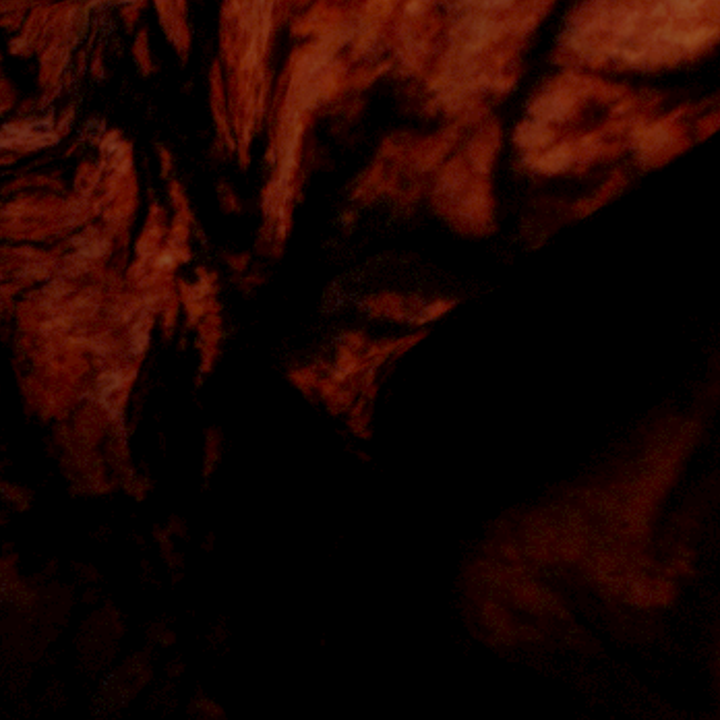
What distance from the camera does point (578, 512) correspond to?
5043 millimetres

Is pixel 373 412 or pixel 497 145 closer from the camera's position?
pixel 497 145

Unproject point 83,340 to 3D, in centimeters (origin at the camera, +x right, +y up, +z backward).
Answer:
(-226, 14, -559)

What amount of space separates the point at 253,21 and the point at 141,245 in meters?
2.00

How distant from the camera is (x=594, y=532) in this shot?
4982mm

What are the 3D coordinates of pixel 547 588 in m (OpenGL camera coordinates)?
(1.58, -1.92, -5.32)

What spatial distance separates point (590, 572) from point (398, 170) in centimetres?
336

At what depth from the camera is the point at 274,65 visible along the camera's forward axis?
4.28 meters

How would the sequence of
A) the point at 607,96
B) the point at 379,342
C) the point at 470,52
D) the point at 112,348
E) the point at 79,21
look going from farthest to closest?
the point at 79,21 > the point at 112,348 > the point at 379,342 > the point at 470,52 > the point at 607,96

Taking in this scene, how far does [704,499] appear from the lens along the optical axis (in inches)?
170

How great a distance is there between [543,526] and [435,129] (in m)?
3.16

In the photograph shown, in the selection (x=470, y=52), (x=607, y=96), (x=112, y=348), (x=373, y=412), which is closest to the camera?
(x=607, y=96)

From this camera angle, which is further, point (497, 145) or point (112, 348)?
point (112, 348)

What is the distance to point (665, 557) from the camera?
14.9ft

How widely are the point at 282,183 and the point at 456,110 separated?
1275 mm

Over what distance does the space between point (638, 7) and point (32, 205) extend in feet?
16.7

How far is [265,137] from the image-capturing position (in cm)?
462

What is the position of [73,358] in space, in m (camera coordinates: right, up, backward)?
(-2.36, -0.02, -5.61)

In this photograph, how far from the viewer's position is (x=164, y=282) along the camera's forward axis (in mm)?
5377

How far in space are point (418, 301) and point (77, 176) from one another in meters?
3.66

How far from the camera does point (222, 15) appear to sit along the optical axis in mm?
4680

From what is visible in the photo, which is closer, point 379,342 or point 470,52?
point 470,52

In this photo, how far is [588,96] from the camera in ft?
12.0
